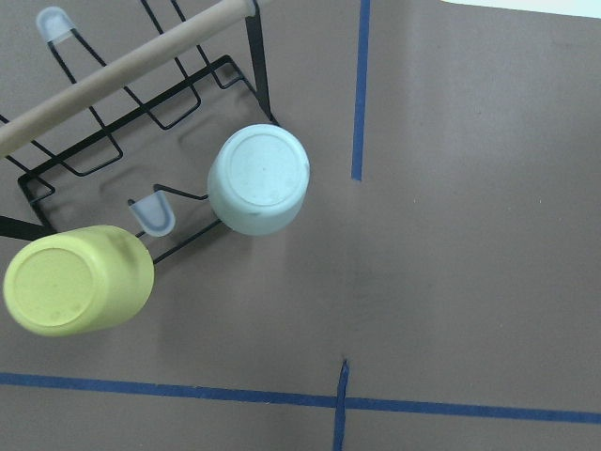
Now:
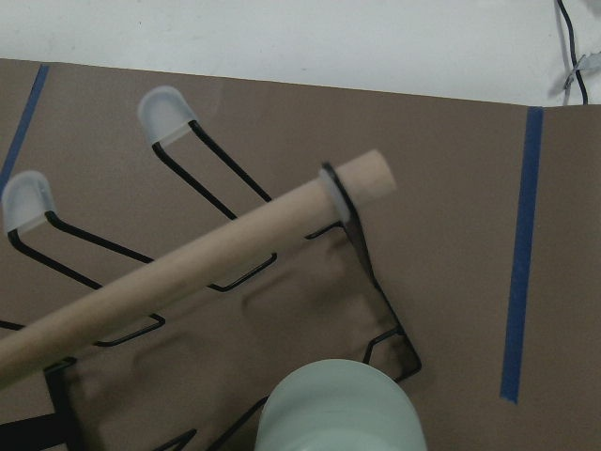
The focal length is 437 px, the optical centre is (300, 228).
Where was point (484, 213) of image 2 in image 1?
[336, 67]
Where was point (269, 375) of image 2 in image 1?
[203, 185]
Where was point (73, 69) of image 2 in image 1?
out of view
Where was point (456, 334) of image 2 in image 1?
[323, 144]
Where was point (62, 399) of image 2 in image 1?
[46, 222]
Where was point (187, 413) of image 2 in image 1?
hidden
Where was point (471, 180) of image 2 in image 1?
[327, 46]
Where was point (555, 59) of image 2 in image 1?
out of view
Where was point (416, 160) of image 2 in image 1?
[290, 33]
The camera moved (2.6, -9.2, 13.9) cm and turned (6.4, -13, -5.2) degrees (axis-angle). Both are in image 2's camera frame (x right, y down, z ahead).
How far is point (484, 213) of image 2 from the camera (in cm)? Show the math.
Same point in image 1: (336, 67)
Lens distortion: small
Corrected for the turn = (336, 67) rotated by (-6.4, 13, 5.2) degrees = (449, 123)
Parallax in y = 123 - 213 = -90 px
Pixels from centre = 123 - 228 = -105 px
Depth = (focal length · move down - pixels from centre · move ahead) / parallax = (437 · (-9.2) - (-105) · 13.9) / (-90) = (-4020.4 - (-1459.5)) / (-90) = -2560.9 / (-90) = 28.5 cm
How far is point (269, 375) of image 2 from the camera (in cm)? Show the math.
Same point in image 1: (203, 185)
Lens distortion: small
Corrected for the turn = (203, 185) rotated by (-6.4, 13, 5.2) degrees = (306, 231)
Parallax in y = 231 - 375 = -144 px
Pixels from centre = 231 - 228 = 3 px
Depth = (focal length · move down - pixels from centre · move ahead) / parallax = (437 · (-9.2) - 3 · 13.9) / (-144) = (-4020.4 - 41.7) / (-144) = -4062.1 / (-144) = 28.2 cm
